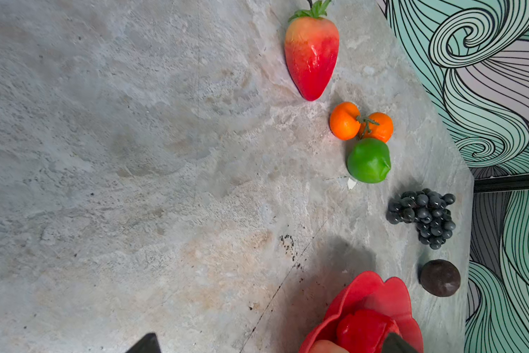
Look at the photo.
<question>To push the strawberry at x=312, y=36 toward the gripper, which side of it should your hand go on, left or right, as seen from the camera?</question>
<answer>right</answer>
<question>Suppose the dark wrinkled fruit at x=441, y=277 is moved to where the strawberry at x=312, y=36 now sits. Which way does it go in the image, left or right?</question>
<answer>left</answer>
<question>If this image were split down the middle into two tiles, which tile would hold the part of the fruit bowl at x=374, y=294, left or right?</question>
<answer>right</answer>
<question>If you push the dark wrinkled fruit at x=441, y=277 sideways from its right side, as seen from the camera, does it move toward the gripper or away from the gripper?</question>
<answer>toward the gripper</answer>
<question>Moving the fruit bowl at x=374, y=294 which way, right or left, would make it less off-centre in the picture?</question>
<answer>left</answer>
